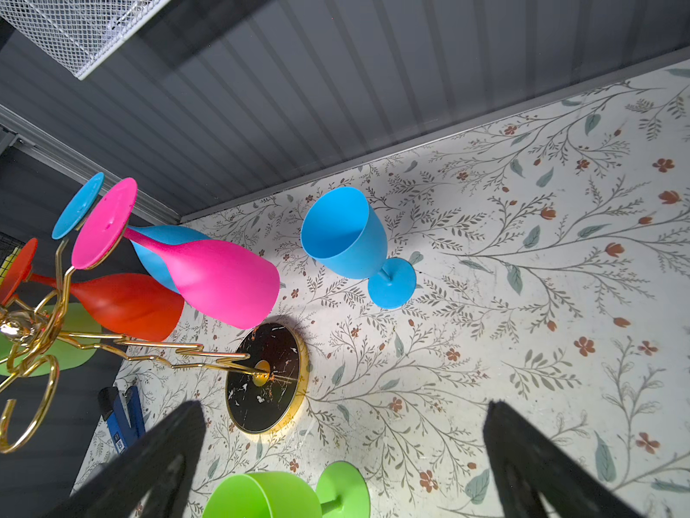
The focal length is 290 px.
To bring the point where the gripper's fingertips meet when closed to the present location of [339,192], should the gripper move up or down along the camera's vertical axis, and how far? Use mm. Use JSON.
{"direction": "up", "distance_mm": 118}

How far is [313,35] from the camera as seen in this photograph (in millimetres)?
411

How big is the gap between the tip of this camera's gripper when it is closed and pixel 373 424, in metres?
0.308

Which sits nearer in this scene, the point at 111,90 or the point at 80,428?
the point at 111,90

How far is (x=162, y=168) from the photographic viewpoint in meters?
0.710

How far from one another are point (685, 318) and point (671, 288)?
1.09 inches

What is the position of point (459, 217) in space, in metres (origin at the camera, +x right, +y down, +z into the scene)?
(0.164, -0.056, 0.418)

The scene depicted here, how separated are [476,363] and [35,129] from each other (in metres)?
0.959

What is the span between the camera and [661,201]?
308 millimetres

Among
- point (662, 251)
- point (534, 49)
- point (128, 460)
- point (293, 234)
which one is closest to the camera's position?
point (128, 460)

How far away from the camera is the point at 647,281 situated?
28.9 cm

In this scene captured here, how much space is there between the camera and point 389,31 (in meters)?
0.397

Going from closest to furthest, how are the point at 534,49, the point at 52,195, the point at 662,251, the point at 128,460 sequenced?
the point at 128,460 < the point at 662,251 < the point at 534,49 < the point at 52,195

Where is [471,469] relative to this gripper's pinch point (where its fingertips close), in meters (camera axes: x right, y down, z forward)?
(0.131, 0.153, 0.205)

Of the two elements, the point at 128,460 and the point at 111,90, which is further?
the point at 111,90

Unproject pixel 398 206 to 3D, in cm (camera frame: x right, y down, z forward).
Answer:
(8.8, -8.3, 48.1)

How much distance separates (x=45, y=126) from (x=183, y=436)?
0.873 m

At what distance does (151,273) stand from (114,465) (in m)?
0.348

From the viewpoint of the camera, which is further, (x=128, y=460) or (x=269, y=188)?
(x=269, y=188)

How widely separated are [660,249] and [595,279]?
0.062 meters

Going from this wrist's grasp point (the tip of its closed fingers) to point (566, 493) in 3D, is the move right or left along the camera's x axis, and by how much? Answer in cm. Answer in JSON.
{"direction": "right", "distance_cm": 5.1}

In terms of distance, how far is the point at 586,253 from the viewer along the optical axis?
323mm

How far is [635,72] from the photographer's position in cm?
37.8

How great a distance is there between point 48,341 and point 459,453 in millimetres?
391

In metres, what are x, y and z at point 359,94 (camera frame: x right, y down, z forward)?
(0.025, -0.261, 0.484)

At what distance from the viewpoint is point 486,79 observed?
44.0 centimetres

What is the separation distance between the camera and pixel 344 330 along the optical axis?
0.437 m
